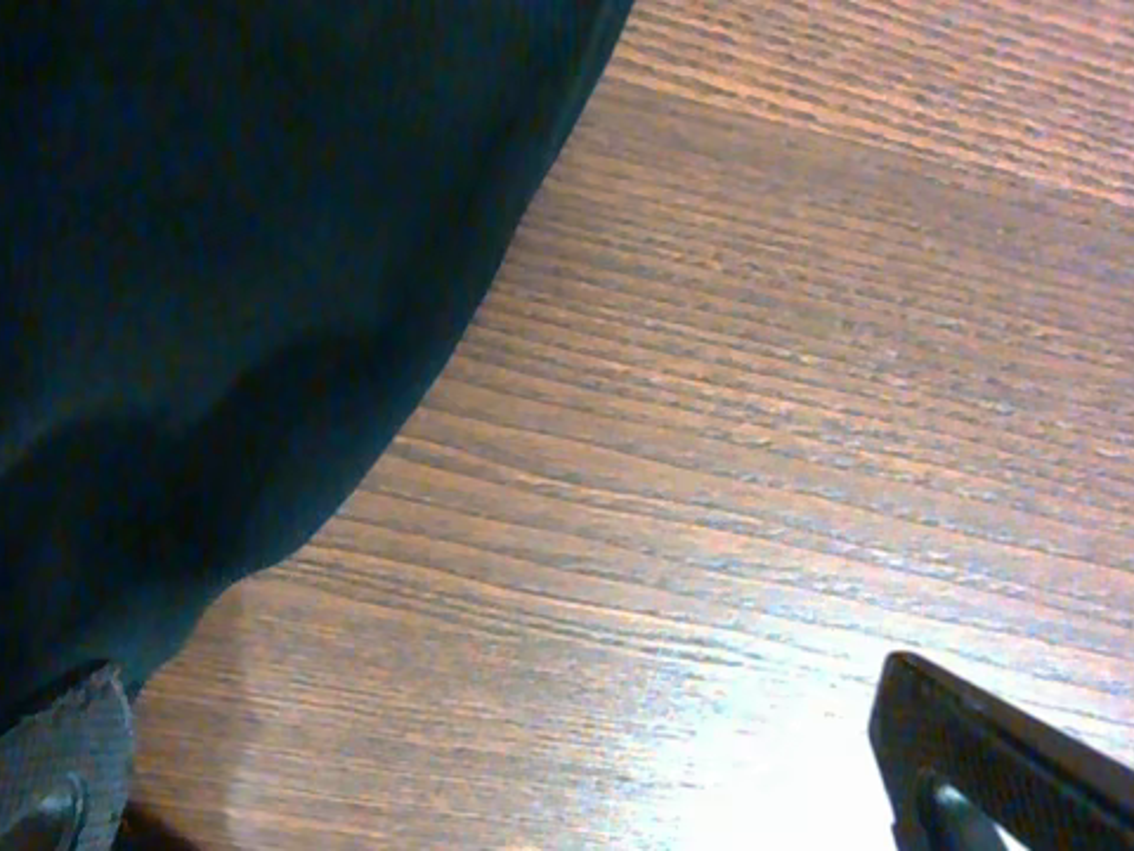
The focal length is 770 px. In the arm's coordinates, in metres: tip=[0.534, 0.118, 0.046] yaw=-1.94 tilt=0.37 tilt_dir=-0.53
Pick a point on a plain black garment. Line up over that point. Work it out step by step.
Plain black garment: pixel (119, 362)
Going straight down, the gripper lands at: (484, 581)
Offset right in the image: about -0.061 m
Offset up in the image: about 0.041 m
Image right, in the arm's axes = (cos(yaw), sin(yaw)) = (cos(-1.94), sin(-1.94)) = (-0.361, -0.933)
Image up, in the arm's axes = (-sin(yaw), cos(yaw)) = (0.933, -0.361)
Move = offset right * image right + offset up * image up = -0.061 * (-0.361, -0.933) + 0.041 * (0.933, -0.361) = (0.060, 0.042) m
Target = tip + move = (0.534, 0.118) + (0.060, 0.042) = (0.594, 0.160) m
Length of the move = sqrt(0.060^2 + 0.042^2) = 0.073 m
Lined up to begin with (within 0.02 m)? 0.073 >= 0.02, so no
